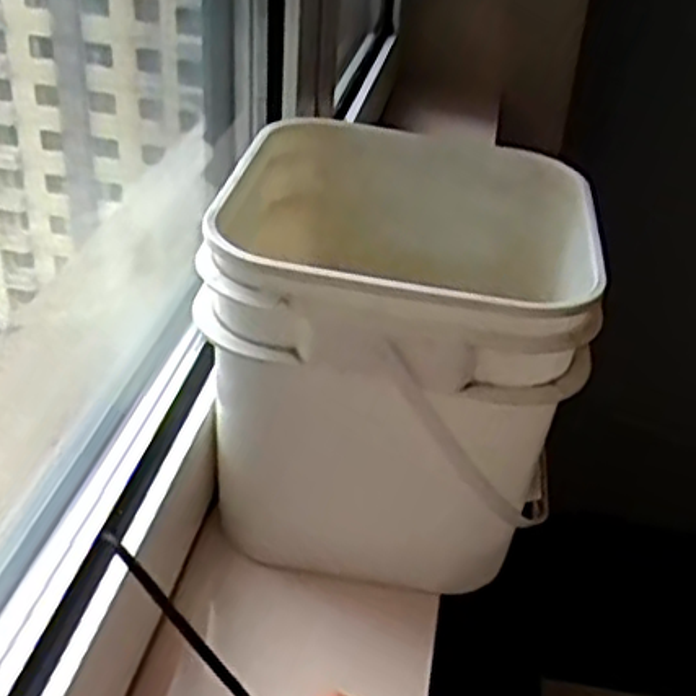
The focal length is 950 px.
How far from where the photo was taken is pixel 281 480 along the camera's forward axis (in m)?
0.521

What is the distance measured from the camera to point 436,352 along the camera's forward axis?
1.471 ft

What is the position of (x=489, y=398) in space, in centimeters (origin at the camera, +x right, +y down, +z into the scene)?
(6.9, 2.4, 45.9)

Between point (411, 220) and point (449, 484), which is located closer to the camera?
point (449, 484)

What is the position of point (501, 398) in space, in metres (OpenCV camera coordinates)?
(0.075, 0.025, 0.461)

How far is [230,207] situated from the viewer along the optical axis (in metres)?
0.543

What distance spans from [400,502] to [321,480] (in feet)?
0.143

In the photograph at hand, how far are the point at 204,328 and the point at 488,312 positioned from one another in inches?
5.71

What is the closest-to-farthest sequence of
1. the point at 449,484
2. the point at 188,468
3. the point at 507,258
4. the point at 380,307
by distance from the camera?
the point at 380,307
the point at 449,484
the point at 188,468
the point at 507,258

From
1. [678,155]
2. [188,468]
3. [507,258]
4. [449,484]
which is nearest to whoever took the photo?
[449,484]

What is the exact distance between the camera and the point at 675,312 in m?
1.435

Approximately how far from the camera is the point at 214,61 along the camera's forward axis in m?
0.667

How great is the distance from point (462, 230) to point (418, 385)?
0.644 feet

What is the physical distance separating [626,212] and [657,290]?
243 millimetres

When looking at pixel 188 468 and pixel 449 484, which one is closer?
pixel 449 484

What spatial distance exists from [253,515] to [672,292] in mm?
995

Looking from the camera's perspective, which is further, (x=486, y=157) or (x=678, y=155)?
(x=678, y=155)

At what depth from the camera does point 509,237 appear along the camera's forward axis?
2.022 ft

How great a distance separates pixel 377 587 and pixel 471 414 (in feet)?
0.487

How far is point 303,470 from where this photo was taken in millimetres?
510

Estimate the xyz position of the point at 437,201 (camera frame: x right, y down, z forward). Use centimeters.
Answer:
(5.8, -9.5, 61.9)

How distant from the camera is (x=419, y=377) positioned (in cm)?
45.5

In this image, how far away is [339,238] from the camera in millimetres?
644
